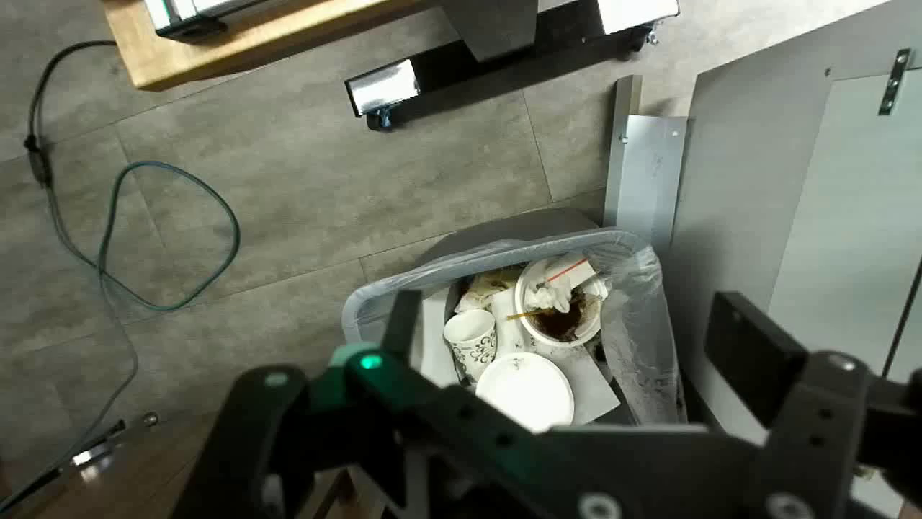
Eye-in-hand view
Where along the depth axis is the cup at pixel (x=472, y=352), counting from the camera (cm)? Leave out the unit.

88.2

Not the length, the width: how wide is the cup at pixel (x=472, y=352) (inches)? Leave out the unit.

3.2

